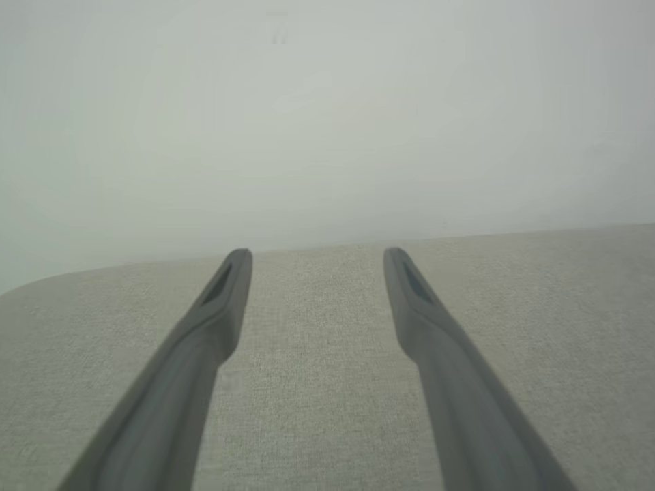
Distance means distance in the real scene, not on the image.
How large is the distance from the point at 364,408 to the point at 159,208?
493 mm

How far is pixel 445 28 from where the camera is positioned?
1.503 ft

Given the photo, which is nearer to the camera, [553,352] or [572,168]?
[553,352]

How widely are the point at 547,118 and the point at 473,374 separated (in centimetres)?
61.5

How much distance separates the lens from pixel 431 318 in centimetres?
7.7

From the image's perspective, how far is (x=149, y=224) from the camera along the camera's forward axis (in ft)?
1.902

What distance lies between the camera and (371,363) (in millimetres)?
253

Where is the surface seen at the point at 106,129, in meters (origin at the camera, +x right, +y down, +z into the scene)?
(-0.338, -0.178, 0.499)

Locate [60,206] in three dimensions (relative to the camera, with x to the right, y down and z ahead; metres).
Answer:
(-0.454, -0.067, 0.556)

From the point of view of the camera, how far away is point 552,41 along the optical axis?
47.3 centimetres

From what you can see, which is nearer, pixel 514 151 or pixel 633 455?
pixel 633 455

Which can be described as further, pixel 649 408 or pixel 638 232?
pixel 638 232

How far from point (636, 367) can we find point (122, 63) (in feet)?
2.170

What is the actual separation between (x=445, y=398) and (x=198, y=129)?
536 millimetres

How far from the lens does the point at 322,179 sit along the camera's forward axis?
0.554m

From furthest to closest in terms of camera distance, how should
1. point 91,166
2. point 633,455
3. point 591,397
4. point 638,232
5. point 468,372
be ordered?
point 91,166
point 638,232
point 591,397
point 633,455
point 468,372

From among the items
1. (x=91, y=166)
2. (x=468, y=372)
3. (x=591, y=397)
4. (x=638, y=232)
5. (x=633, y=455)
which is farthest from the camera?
(x=91, y=166)

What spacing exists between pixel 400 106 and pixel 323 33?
154 millimetres

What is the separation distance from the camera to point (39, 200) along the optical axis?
548mm

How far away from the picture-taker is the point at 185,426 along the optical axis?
0.214 ft

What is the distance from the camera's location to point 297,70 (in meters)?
0.474

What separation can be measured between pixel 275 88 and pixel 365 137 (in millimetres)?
155

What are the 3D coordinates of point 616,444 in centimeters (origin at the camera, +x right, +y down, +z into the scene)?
(16.9, 11.7, 18.7)
